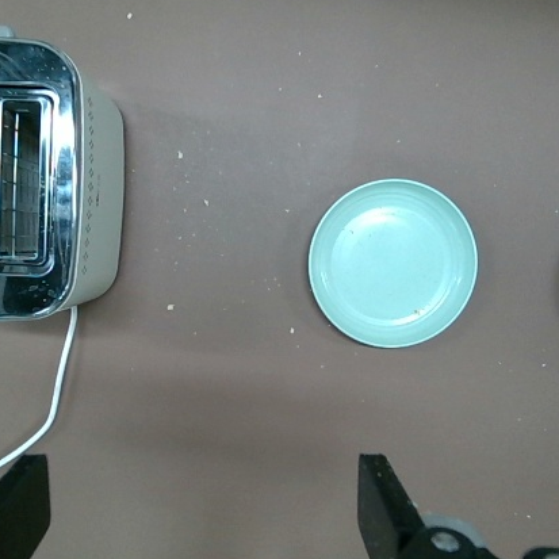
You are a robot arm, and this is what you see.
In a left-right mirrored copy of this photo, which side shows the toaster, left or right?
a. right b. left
a
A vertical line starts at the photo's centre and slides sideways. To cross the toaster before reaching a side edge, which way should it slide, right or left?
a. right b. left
b
